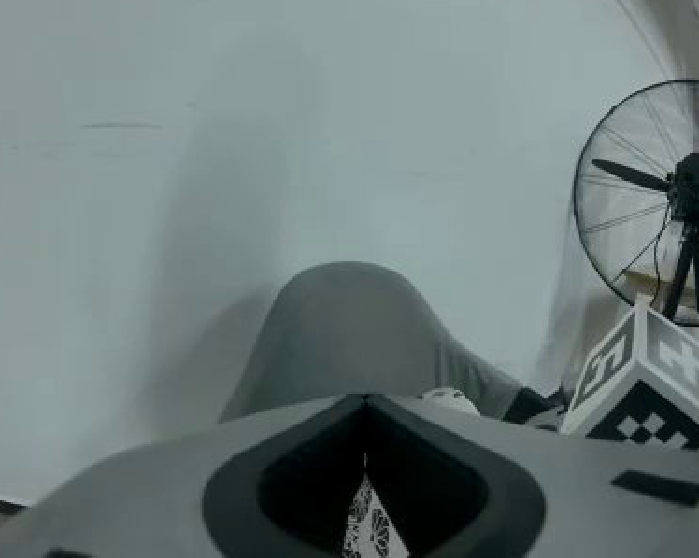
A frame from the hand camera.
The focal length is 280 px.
1. Estimate the camera's range to pixel (x=234, y=267).
approx. 48 centimetres
2. Estimate depth: pixel (x=163, y=331).
approx. 46 centimetres
3. How much distance lies between pixel (x=556, y=374) and pixel (x=163, y=331), point to point?
approx. 139 centimetres
4. Tell me the distance between pixel (x=557, y=131) and pixel (x=234, y=267).
approx. 99 centimetres
5. Order pixel (x=245, y=103) and pixel (x=397, y=215) by distance to the camera: which is closest?
pixel (x=245, y=103)
